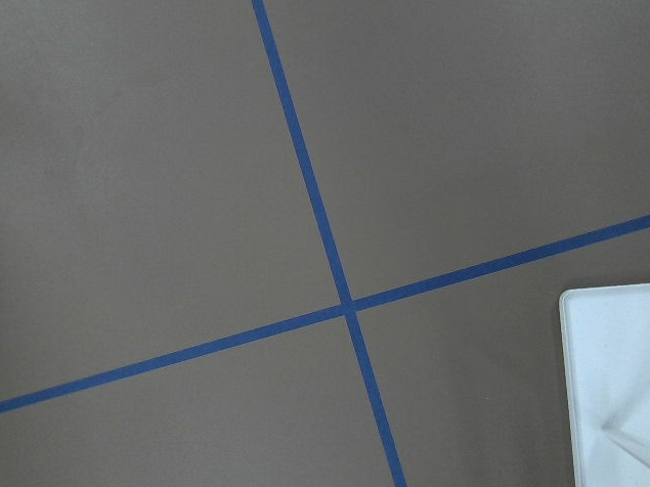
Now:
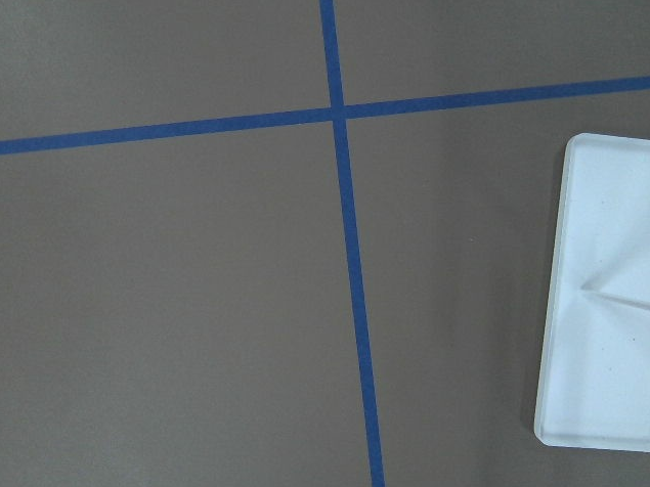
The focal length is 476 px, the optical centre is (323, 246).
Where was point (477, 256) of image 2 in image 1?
[496, 412]
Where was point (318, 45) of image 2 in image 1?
[322, 255]
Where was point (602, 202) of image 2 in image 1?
[605, 345]
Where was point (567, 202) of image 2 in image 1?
[571, 351]
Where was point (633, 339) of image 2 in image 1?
out of view
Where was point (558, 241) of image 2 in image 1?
[569, 389]
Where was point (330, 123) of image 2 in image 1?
[342, 317]
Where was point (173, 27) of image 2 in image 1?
[204, 262]
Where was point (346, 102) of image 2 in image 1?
[354, 298]
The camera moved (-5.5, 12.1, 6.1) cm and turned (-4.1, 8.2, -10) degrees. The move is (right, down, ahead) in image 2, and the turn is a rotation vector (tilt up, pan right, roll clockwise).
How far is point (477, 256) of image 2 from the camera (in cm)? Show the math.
Same point in image 1: (496, 412)
Lens distortion: small
Without the rotation = (496, 412) rotated by (4.1, -8.2, 10) degrees = (393, 390)
Disparity in y = 390 - 256 = 134 px
Pixels from centre = 390 - 246 = 144 px
Depth = (focal length · move down - pixels from centre · move ahead) / disparity = (476 · 12.1 - 144 · 6.1) / 134 = (5759.6 - 878.4) / 134 = 4881.2 / 134 = 36.4 cm
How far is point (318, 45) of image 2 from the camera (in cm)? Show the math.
Same point in image 1: (322, 255)
Lens distortion: small
Without the rotation = (322, 255) rotated by (4.1, -8.2, 10) degrees = (255, 215)
Disparity in y = 215 - 45 = 170 px
Pixels from centre = 215 - 246 = -31 px
Depth = (focal length · move down - pixels from centre · move ahead) / disparity = (476 · 12.1 - (-31) · 6.1) / 170 = (5759.6 - (-189.1)) / 170 = 5948.7 / 170 = 35.0 cm
